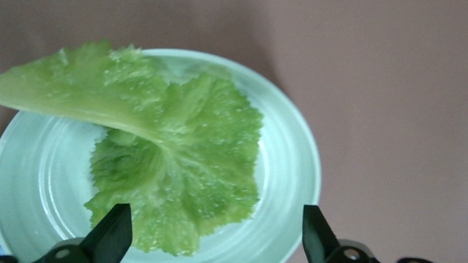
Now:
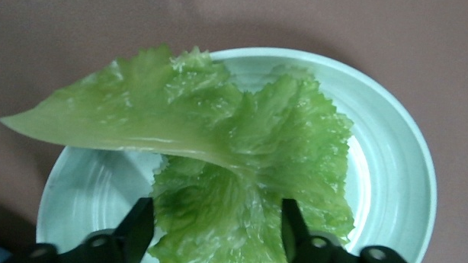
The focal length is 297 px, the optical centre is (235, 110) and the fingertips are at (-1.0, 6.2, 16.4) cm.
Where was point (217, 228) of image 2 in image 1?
[141, 188]
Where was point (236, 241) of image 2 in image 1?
[156, 200]
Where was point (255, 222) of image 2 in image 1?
[176, 189]
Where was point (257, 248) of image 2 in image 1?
[176, 209]
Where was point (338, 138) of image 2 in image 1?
[251, 127]
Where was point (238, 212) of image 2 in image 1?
[159, 177]
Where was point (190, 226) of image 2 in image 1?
[121, 186]
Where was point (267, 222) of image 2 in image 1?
[187, 190]
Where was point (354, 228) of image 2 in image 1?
[258, 200]
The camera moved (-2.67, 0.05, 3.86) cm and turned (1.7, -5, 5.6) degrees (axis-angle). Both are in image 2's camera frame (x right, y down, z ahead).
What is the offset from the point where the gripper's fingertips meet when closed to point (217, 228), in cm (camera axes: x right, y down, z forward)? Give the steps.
Match in image 1: (141, 188)
Lens distortion: small
Corrected for the turn = (141, 188) rotated by (-1.7, 5, -5.6) degrees = (176, 203)
Parallax in x = 176 - 217 = -41 px
Pixels from centre = 176 - 235 = -59 px
Depth = (focal length × move right - pixels from centre × move ahead) / parallax = (297 × (-2.67) - (-59) × 3.86) / (-41) = (-792.99 - (-227.74)) / (-41) = -565.25 / (-41) = 13.8 cm
Right of the camera = (x - centre x) × depth / focal length = (217 - 235) × 13.8 / 297 = -0.8 cm
Down from the camera = (y - centre y) × depth / focal length = (228 - 110) × 13.8 / 297 = 5.5 cm
Offset = (right, down, depth) - fingertips = (-0.8, 5.5, 13.8) - (-1.0, 6.2, 16.4) = (0.2, -0.7, -2.6) cm
Would the fingertips close on that exact spot? maybe
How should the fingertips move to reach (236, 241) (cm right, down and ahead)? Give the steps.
Match in image 1: (156, 200)
Lens distortion: small
Corrected for the turn = (156, 200) rotated by (-1.7, 5, -5.6) degrees = (192, 214)
Parallax in x = 192 - 236 = -44 px
Pixels from centre = 192 - 235 = -43 px
Depth = (focal length × move right - pixels from centre × move ahead) / parallax = (297 × (-2.67) - (-43) × 3.86) / (-44) = (-792.99 - (-165.98)) / (-44) = -627.01 / (-44) = 14.3 cm
Right of the camera = (x - centre x) × depth / focal length = (236 - 235) × 14.3 / 297 = 0.0 cm
Down from the camera = (y - centre y) × depth / focal length = (241 - 110) × 14.3 / 297 = 6.3 cm
Offset = (right, down, depth) - fingertips = (0.0, 6.3, 14.3) - (-1.0, 6.2, 16.4) = (1.0, 0.1, -2.1) cm
Would the fingertips close on that exact spot? yes
